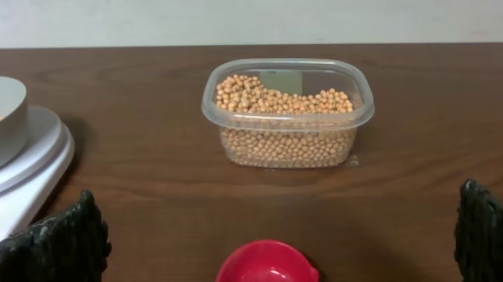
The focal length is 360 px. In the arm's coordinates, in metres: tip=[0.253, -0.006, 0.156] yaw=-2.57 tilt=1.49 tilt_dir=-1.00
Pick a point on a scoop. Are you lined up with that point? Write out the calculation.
Scoop: at (267, 271)
Going straight down, the gripper lands: below the image
Gap right in the image: about -0.006 m
Gap up in the image: about 0.083 m
Image right, in the arm's axes = (cos(yaw), sin(yaw)) = (cos(-2.57), sin(-2.57)) = (-0.841, -0.541)
Image up, in the arm's axes = (-sin(yaw), cos(yaw)) = (0.541, -0.841)
Move = gap right * image right + gap up * image up = -0.006 * (-0.841, -0.541) + 0.083 * (0.541, -0.841) = (0.050, -0.067) m
New position = tip + move = (0.253, -0.006) + (0.050, -0.067) = (0.303, -0.073) m
Length of the move = sqrt(0.050^2 + (-0.067)^2) = 0.084 m
Lined up (within 0.02 m)? 0.084 >= 0.02, so no
